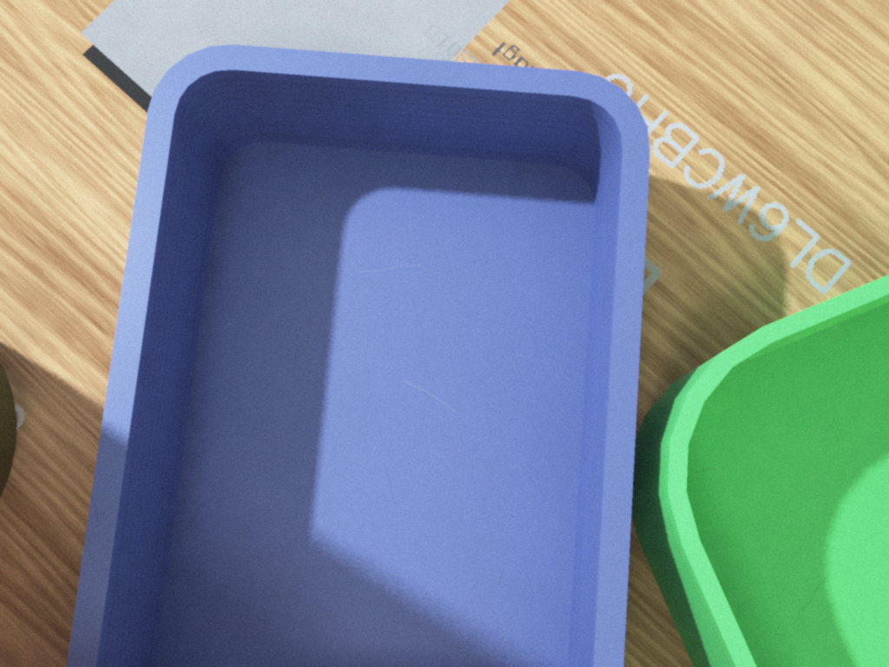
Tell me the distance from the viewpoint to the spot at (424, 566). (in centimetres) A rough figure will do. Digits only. 25
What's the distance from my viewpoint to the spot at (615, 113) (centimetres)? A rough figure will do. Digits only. 22
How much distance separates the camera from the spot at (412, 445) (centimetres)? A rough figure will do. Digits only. 25
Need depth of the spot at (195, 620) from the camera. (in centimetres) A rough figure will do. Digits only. 25
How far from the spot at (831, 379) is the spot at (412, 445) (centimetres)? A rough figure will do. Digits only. 11
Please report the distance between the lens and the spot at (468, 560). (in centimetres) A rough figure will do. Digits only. 25
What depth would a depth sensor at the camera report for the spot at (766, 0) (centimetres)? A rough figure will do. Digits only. 28
